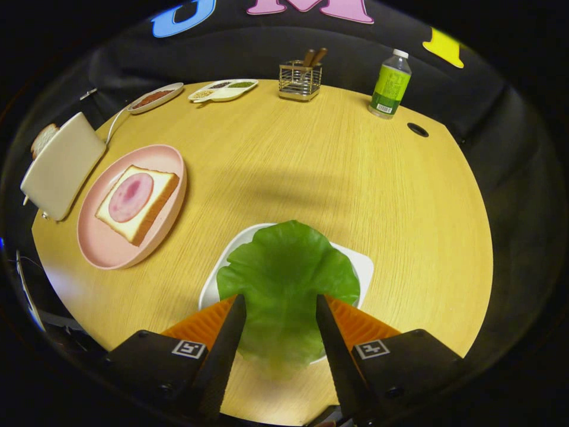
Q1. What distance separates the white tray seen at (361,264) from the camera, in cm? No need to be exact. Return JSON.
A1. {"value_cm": 18}

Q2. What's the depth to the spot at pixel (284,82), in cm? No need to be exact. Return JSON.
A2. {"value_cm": 33}

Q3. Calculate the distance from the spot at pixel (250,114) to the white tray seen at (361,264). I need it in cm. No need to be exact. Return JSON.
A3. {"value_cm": 35}

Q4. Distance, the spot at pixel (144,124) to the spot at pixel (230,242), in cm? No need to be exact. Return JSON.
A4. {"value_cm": 45}

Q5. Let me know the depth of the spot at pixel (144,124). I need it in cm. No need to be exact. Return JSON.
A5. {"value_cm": 35}

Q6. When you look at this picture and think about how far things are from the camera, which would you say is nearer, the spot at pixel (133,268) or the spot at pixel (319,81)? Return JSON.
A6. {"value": "spot at pixel (133,268)"}

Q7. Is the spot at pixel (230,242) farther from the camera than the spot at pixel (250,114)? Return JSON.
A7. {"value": false}

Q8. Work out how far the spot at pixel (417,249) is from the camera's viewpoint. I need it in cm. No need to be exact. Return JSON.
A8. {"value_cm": 19}

